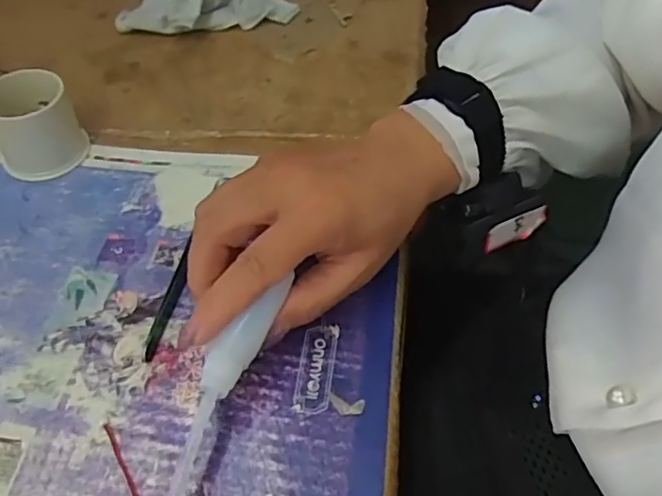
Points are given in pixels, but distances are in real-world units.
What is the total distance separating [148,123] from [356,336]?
0.22 metres

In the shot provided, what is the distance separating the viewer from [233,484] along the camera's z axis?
0.829 feet

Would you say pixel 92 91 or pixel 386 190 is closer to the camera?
pixel 386 190

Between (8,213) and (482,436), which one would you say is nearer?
(482,436)

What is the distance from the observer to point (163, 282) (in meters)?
0.32

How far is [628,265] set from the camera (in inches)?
9.80

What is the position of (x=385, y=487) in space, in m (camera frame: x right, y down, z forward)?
(0.022, 0.100, 0.254)

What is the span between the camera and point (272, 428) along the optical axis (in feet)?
0.88

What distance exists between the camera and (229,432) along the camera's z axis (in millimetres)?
265

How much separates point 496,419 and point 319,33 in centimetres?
33.4

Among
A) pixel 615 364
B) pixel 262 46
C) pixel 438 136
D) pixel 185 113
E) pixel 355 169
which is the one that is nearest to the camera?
pixel 615 364

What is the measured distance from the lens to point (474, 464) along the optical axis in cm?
27.6

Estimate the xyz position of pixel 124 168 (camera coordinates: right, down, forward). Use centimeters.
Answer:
(-13.6, -5.2, 37.4)

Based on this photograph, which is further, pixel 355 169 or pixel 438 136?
pixel 438 136

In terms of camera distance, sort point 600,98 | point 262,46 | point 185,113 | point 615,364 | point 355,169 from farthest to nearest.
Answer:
1. point 262,46
2. point 185,113
3. point 600,98
4. point 355,169
5. point 615,364

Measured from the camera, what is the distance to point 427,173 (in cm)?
29.5

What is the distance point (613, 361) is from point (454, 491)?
10.0cm

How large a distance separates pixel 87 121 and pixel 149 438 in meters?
0.24

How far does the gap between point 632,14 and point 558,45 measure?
39 millimetres

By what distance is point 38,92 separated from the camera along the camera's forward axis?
14.36 inches

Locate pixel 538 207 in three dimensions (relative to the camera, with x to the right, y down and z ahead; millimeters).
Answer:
(119, -24, 346)

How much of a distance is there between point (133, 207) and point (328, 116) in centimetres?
14.7

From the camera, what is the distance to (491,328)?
1.102 feet
